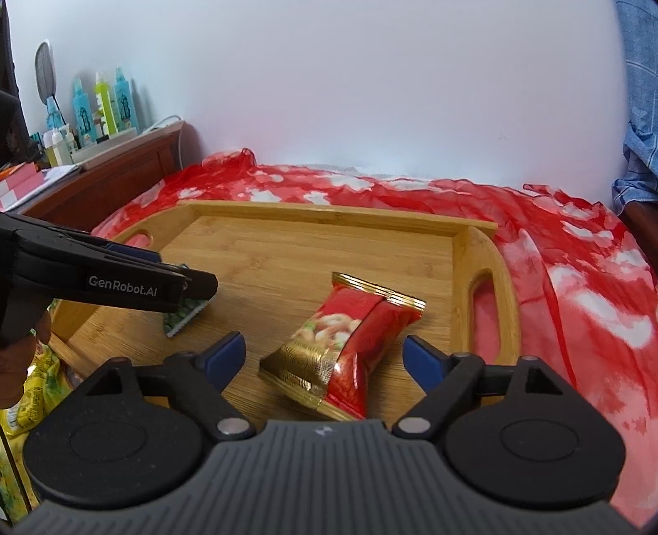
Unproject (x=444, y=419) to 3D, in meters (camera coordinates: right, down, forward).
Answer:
(0.026, 0.034, 0.060)

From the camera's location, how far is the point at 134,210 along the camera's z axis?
49.1 centimetres

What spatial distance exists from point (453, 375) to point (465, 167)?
0.512 meters

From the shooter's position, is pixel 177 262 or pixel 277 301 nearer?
pixel 277 301

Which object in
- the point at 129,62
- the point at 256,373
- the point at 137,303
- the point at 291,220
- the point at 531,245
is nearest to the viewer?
the point at 137,303

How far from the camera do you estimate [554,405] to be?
0.054 metres

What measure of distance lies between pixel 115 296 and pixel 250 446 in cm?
9.6

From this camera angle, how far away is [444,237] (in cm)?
27.4

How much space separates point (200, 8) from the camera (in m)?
0.461

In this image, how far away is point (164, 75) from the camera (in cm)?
59.1

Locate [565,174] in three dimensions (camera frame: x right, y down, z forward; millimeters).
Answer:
(424, -163, 416)

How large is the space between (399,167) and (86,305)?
53.1cm

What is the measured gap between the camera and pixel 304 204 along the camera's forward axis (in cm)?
31.8

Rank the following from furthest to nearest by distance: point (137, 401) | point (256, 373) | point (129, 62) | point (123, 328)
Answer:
point (129, 62) > point (123, 328) > point (256, 373) > point (137, 401)

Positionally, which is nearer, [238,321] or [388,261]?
[238,321]

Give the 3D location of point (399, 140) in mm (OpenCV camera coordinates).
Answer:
(127, -228, 520)

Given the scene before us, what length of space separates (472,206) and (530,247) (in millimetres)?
132

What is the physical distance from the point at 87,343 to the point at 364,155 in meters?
0.531

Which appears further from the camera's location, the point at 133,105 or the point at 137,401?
the point at 133,105

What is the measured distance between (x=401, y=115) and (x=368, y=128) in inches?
2.65

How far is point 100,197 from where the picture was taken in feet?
1.529

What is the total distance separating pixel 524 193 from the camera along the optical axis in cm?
41.0

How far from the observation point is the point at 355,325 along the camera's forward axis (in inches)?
5.96
